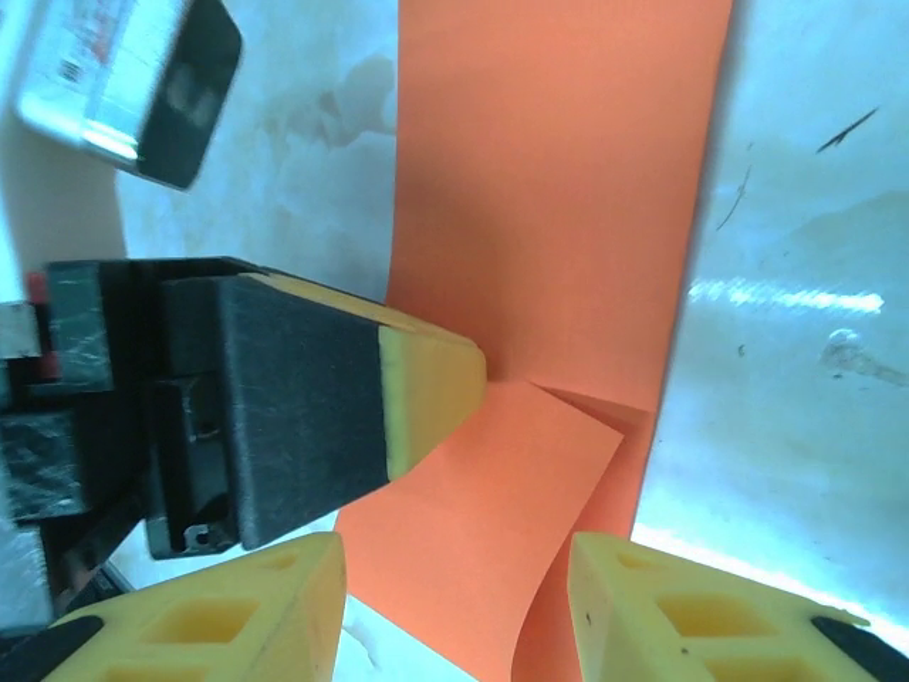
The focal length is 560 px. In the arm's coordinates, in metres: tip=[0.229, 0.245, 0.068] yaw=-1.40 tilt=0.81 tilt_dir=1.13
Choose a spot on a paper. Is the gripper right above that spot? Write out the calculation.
Paper: at (459, 576)
Where the gripper would land: (610, 485)
Gap right in the picture ≈ -0.050 m
Gap up in the picture ≈ -0.037 m
Picture right, in the arm's axes = (cos(yaw), sin(yaw)) = (cos(-1.40), sin(-1.40)) = (0.170, -0.985)
Picture up, in the arm's axes = (-sin(yaw), cos(yaw)) = (0.985, 0.170)
Move = gap right × picture right + gap up × picture up = -0.050 × (0.170, -0.985) + (-0.037) × (0.985, 0.170) = (-0.045, 0.043) m
Goal = tip + move = (0.229, 0.245) + (-0.045, 0.043) = (0.184, 0.288) m
Length of the move = √((-0.045)² + 0.043²) = 0.062 m
Lined up (within 0.02 m)? 0.062 ≥ 0.02, so no
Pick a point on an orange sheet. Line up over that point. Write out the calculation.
Orange sheet: at (554, 120)
Where the gripper would land: (610, 485)
Gap right in the picture ≈ -0.014 m
Gap up in the picture ≈ 0.092 m
Picture right, in the arm's axes = (cos(yaw), sin(yaw)) = (cos(-1.40), sin(-1.40)) = (0.170, -0.985)
Picture up, in the arm's axes = (-sin(yaw), cos(yaw)) = (0.985, 0.170)
Move = gap right × picture right + gap up × picture up = -0.014 × (0.170, -0.985) + 0.092 × (0.985, 0.170) = (0.088, 0.029) m
Goal = tip + move = (0.229, 0.245) + (0.088, 0.029) = (0.317, 0.274) m
Length of the move = √(0.088² + 0.029²) = 0.093 m
Already lined up (within 0.02 m)? 0.093 ≥ 0.02, so no
